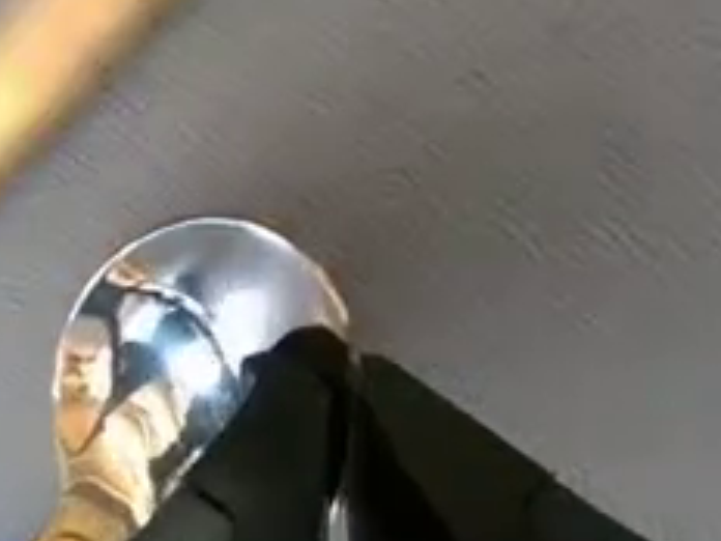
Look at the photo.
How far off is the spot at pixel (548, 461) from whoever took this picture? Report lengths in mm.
around 137 millimetres
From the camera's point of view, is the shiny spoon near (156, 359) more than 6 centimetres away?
yes
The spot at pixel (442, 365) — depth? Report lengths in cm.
around 13 centimetres
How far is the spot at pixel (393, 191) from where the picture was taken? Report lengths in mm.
around 128 millimetres
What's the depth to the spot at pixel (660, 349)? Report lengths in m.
around 0.13 metres
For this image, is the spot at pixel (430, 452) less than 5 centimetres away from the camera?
no
